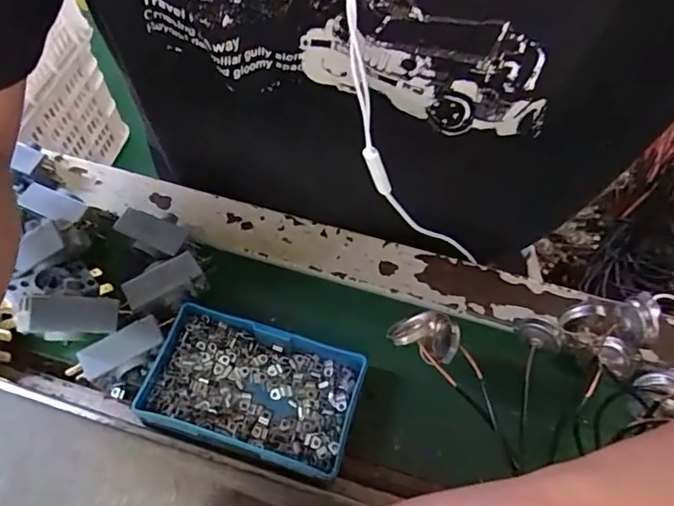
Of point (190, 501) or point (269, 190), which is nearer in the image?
point (190, 501)

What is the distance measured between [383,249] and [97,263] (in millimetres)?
190

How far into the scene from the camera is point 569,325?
1.046 ft

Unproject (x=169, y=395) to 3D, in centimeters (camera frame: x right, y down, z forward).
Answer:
(-9.5, 8.1, 29.9)

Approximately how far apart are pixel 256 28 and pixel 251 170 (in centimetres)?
12.9

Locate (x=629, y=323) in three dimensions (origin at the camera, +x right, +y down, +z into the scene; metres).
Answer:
(0.153, 0.037, 0.286)

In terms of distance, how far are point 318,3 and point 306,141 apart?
13.0 centimetres

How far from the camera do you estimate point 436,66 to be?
244 millimetres

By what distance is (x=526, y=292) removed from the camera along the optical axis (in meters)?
0.35

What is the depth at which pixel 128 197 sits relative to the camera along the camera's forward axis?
1.230 ft

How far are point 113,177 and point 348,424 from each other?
0.24 metres

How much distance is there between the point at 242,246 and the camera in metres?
0.36

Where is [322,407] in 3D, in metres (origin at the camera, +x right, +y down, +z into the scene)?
(-0.009, 0.089, 0.306)

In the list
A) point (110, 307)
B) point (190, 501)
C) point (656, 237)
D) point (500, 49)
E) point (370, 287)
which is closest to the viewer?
point (500, 49)

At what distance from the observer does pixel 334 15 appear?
25.0 cm

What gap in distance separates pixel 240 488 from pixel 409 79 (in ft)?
0.71

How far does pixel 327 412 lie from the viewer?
30.4cm

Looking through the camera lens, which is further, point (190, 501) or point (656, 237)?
point (656, 237)

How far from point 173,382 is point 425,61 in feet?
0.71

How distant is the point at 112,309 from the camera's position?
305 millimetres

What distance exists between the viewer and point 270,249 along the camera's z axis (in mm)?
360

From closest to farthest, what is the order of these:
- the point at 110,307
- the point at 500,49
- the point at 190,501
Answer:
the point at 500,49 < the point at 190,501 < the point at 110,307

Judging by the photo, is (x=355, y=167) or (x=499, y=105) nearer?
(x=499, y=105)
